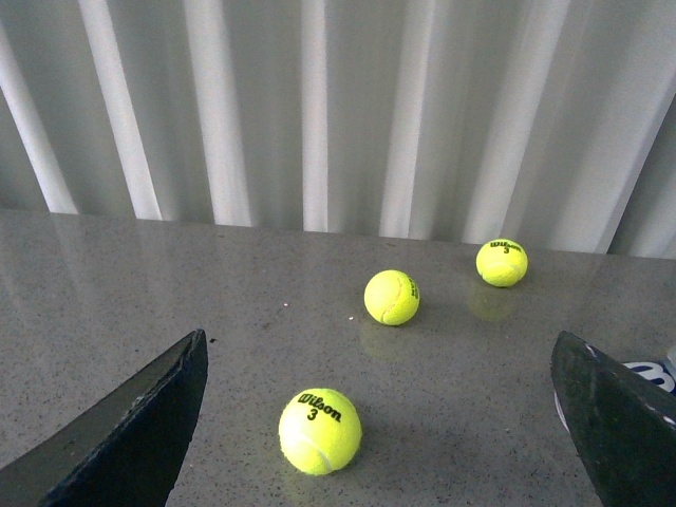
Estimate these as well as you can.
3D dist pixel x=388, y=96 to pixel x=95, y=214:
578 millimetres.
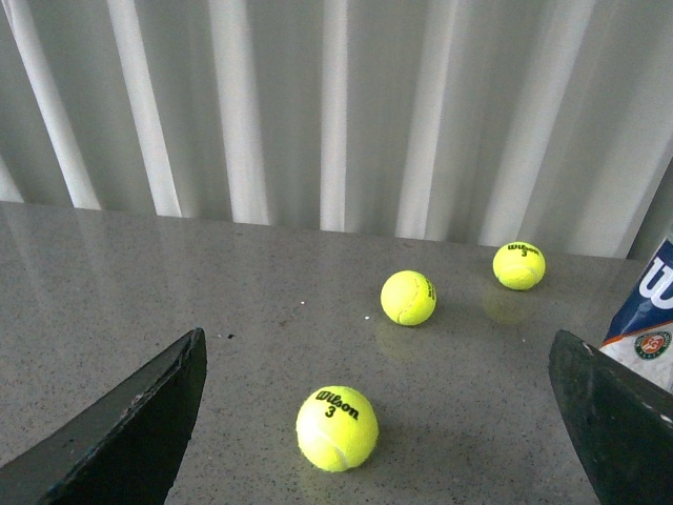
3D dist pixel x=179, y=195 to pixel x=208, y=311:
291 millimetres.
